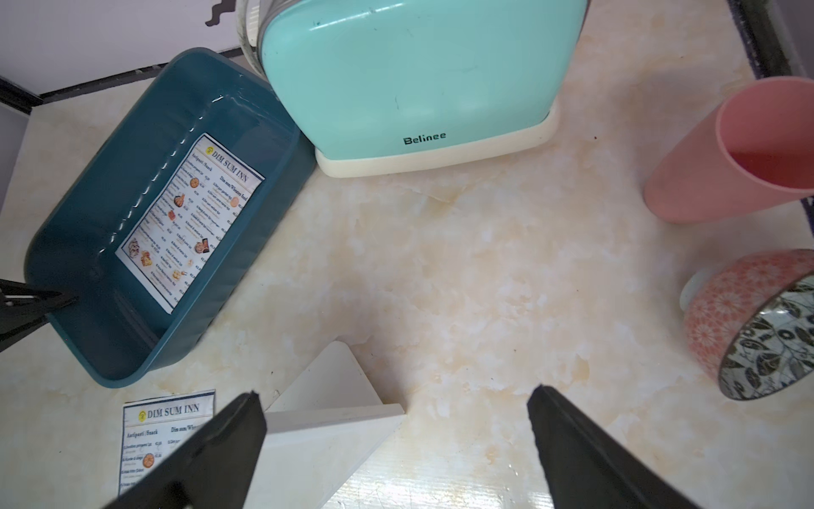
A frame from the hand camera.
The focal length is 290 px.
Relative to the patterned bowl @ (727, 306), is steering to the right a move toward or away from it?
toward
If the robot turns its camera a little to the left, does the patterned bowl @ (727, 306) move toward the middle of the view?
no
